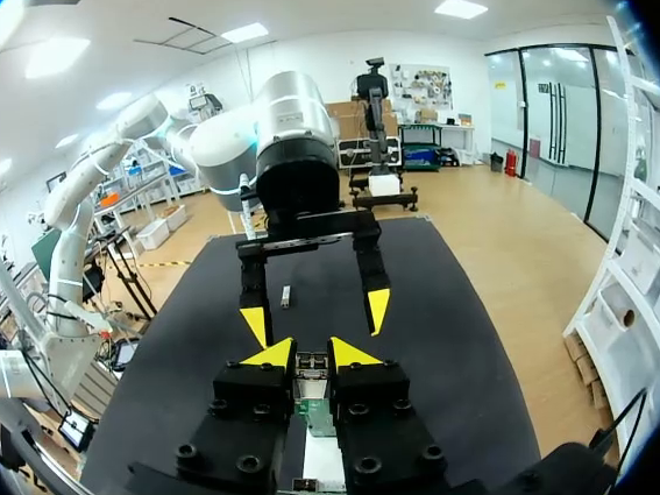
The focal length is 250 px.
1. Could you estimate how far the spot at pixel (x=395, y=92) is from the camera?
332 cm
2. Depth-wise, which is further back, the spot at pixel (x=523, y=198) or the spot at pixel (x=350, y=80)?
the spot at pixel (x=350, y=80)
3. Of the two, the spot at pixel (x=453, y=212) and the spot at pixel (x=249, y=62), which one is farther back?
the spot at pixel (x=249, y=62)
